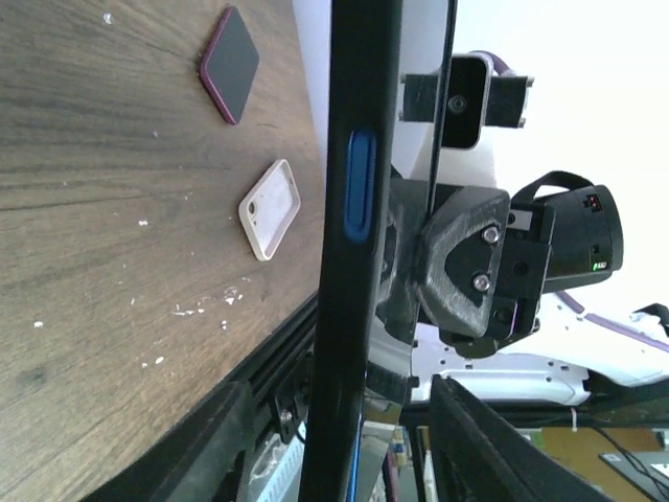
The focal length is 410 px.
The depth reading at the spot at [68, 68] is 262 millimetres.
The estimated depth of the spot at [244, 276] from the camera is 444 millimetres.
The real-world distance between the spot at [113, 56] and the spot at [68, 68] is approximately 46 millimetres.
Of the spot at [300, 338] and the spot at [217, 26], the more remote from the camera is the spot at [300, 338].
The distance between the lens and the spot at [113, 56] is 299 millimetres.
